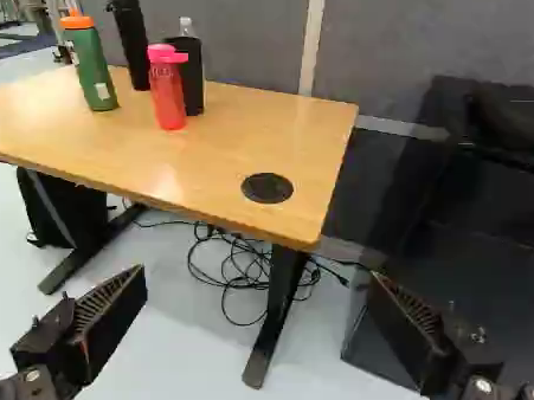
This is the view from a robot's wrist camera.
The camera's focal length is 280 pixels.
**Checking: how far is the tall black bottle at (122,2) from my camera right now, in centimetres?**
The depth is 73.2 centimetres.

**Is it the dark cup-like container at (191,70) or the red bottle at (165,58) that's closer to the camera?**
The red bottle is in front.

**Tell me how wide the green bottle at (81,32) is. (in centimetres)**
Looks like 6.6 centimetres.

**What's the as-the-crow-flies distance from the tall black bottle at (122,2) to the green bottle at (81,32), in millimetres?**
I'd say 182 millimetres.

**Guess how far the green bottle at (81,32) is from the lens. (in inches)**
24.8 inches or so.

